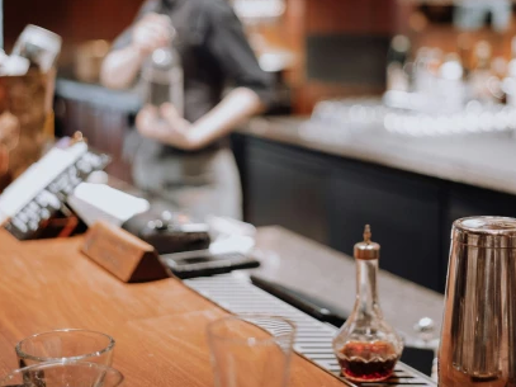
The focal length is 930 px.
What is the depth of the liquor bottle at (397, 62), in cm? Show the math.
Opposite edges: (399, 33), (397, 91)
True size ≈ 32.8 cm
Size in pixels = √((399 − 397)² + (91 − 33)²) = 58 px
Distance = focal length × true size ÷ size in pixels = 930 × 32.8 ÷ 58 = 525.9 cm
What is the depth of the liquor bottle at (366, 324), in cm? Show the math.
Opposite edges: (354, 245), (387, 379)
True size ≈ 16.8 cm
Size in pixels = √((387 − 354)² + (379 − 245)²) = 138 px
Distance = focal length × true size ÷ size in pixels = 930 × 16.8 ÷ 138 = 113.2 cm
